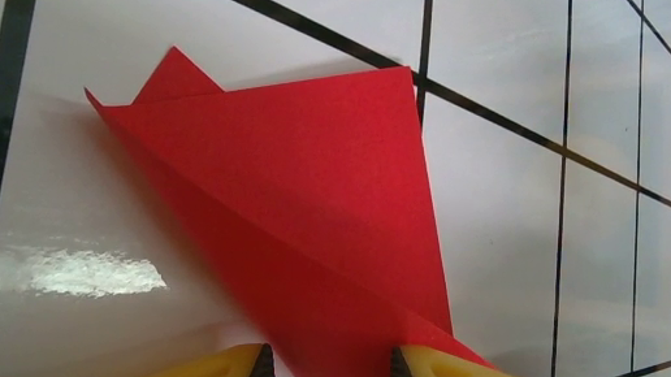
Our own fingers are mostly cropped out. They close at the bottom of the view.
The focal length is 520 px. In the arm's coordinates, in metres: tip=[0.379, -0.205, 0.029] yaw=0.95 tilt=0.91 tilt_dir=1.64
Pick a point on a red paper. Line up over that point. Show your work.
Red paper: pixel (294, 181)
Where the gripper would land: (309, 361)
Gap right in the picture ~ 0.002 m
Gap up in the picture ~ 0.035 m
Picture right, in the arm's axes = (cos(yaw), sin(yaw)) = (cos(0.95), sin(0.95)) = (0.582, 0.813)
Picture up, in the arm's axes = (-sin(yaw), cos(yaw)) = (-0.813, 0.582)
Move = gap right * picture right + gap up * picture up = 0.002 * (0.582, 0.813) + 0.035 * (-0.813, 0.582) = (-0.027, 0.022) m
New position = tip + move = (0.379, -0.205) + (-0.027, 0.022) = (0.352, -0.183) m
Length of the move = sqrt((-0.027)**2 + 0.022**2) = 0.035 m
Already lined up (within 0.02 m)? 0.035 >= 0.02, so no
